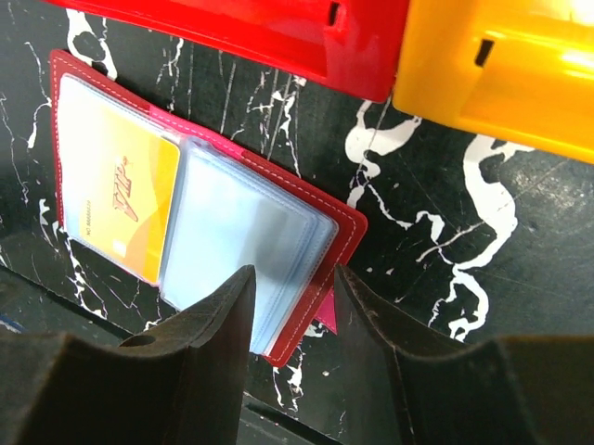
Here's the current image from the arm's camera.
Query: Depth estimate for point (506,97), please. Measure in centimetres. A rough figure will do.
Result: 7
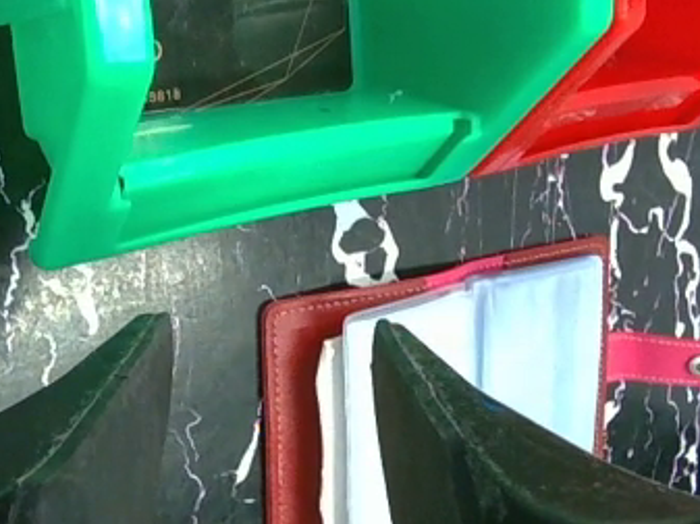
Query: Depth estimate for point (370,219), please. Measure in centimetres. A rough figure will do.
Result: 25
